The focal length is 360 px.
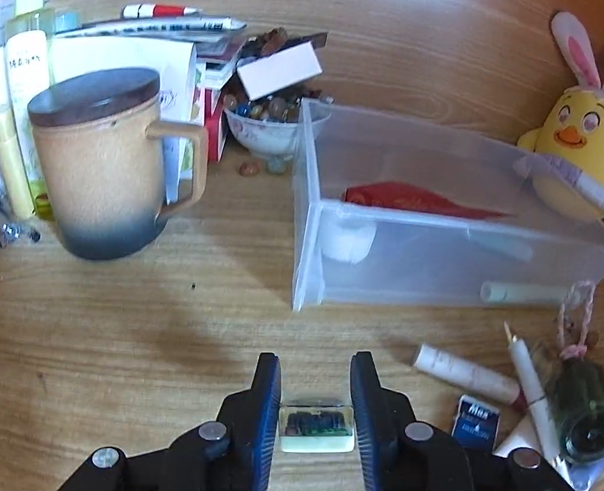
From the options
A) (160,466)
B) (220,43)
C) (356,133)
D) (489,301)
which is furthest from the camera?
(356,133)

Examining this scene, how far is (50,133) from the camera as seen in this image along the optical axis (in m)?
0.155

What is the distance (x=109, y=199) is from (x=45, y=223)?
0.117m

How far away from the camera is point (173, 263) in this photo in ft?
0.766

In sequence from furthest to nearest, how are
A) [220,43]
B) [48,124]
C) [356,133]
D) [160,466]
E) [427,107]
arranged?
[427,107]
[356,133]
[220,43]
[48,124]
[160,466]

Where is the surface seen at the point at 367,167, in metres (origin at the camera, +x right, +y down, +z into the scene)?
(0.061, -0.074, 0.330)

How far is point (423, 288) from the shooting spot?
218 millimetres

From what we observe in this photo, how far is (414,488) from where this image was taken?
57 millimetres

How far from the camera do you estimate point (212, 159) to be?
1.045 ft

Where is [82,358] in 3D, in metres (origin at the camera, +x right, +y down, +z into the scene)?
(-0.126, 0.061, 0.169)

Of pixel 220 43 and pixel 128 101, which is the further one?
pixel 220 43

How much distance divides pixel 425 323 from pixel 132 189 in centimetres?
20.4

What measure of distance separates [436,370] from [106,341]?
19.0 centimetres

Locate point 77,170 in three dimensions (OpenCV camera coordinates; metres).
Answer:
(-0.129, -0.045, 0.174)

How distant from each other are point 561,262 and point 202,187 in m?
0.248

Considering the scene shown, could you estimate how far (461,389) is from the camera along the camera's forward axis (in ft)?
0.599

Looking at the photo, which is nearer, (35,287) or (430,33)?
(35,287)

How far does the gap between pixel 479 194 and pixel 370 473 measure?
13.68 inches

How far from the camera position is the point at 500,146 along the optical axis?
30.8 centimetres

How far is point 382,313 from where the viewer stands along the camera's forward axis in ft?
0.731

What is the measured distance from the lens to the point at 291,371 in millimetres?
184

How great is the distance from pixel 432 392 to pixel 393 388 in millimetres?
24
